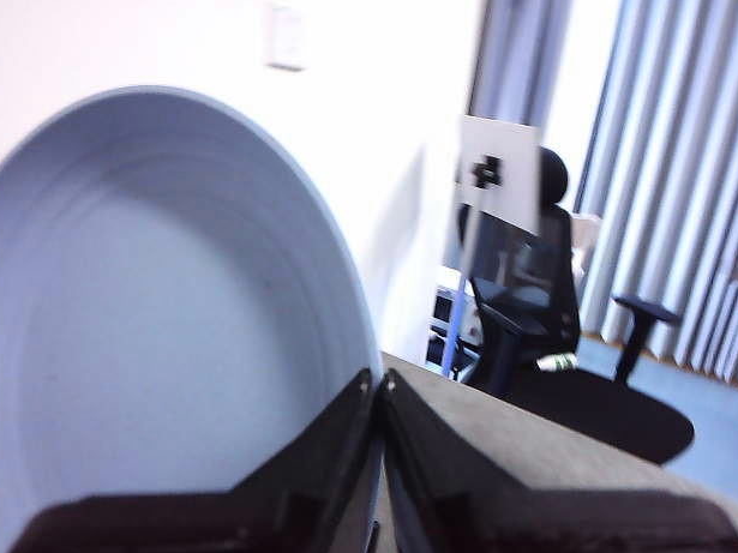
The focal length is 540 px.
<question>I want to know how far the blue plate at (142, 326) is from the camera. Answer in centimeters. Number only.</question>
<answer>18.0</answer>
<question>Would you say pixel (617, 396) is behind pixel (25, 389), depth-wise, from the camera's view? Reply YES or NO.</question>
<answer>YES.</answer>
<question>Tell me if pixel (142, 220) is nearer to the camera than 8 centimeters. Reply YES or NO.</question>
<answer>NO.</answer>
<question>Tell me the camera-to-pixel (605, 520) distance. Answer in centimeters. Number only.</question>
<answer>5.3</answer>
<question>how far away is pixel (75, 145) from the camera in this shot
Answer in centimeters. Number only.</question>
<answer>17.8</answer>
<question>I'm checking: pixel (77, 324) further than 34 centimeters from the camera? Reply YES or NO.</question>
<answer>NO.</answer>
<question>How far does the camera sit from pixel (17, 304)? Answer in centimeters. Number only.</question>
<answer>18.8</answer>
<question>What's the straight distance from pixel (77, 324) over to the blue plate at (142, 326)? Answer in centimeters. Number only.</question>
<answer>2.4</answer>
